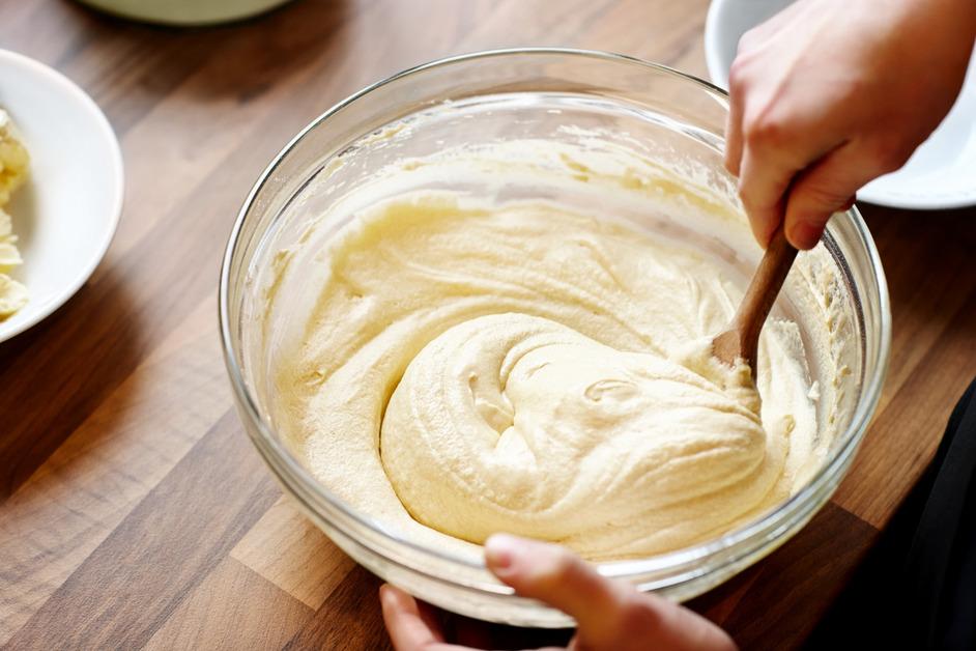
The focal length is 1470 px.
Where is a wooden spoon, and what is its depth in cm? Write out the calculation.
Position in the image: (755, 305)
Endpoints: (728, 364), (785, 235)
Size in pixels = √((785 - 728)² + (364 - 235)²) = 141 px
Actual size ≈ 5.1 cm
Depth = focal length · actual size / size in pixels = 1470 · 5.1 / 141 = 53.2 cm
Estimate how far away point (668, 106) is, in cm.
59.6
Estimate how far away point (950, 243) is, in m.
0.619
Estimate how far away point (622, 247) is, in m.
0.613
